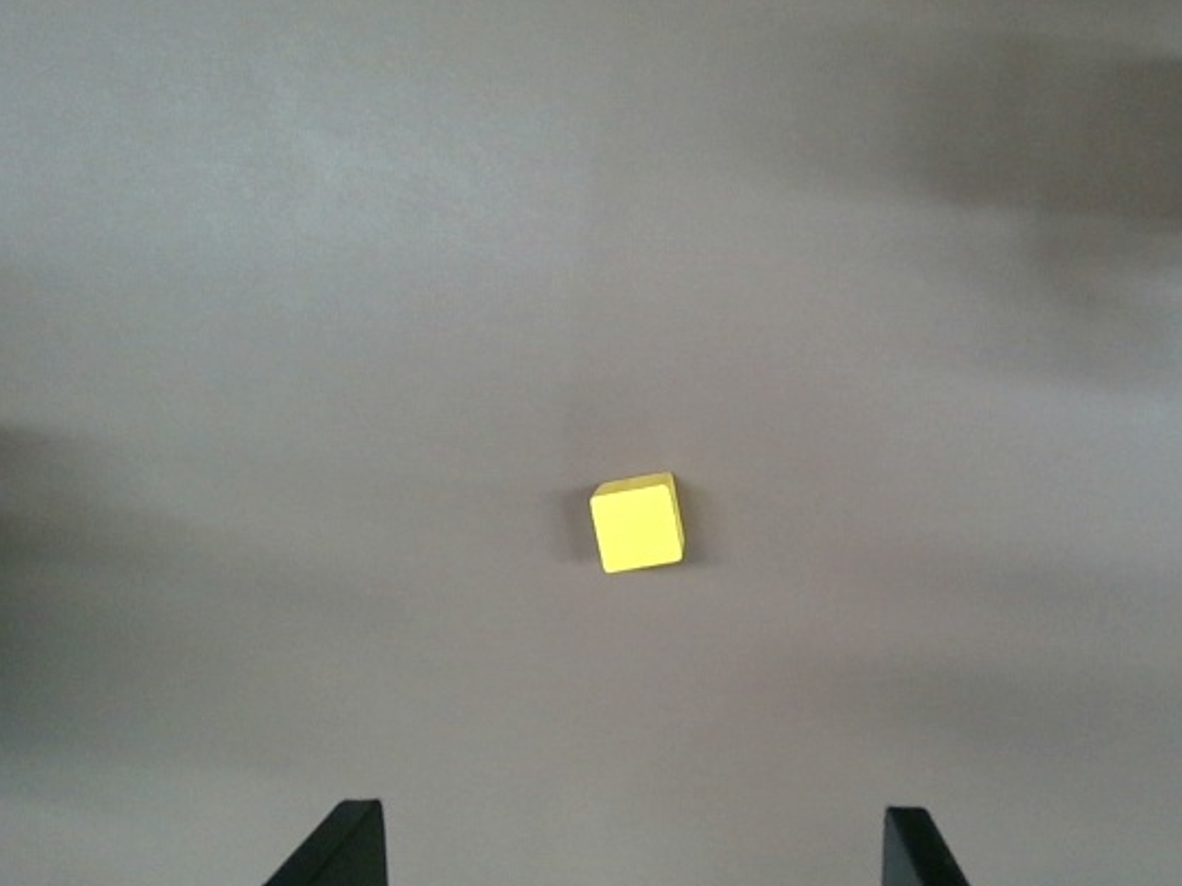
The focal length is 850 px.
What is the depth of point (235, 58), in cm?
50.8
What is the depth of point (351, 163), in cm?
52.1
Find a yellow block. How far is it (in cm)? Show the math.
Location: (637, 516)
Edge pixels: (630, 478), (645, 567)
Apparent size = sqrt((645 - 630)^2 + (567 - 478)^2) = 90 px
Actual size ≈ 5.6 cm
Distance = focal length * actual size / apparent size = 850 * 5.6 / 90 = 52.9 cm
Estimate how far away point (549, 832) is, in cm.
62.4
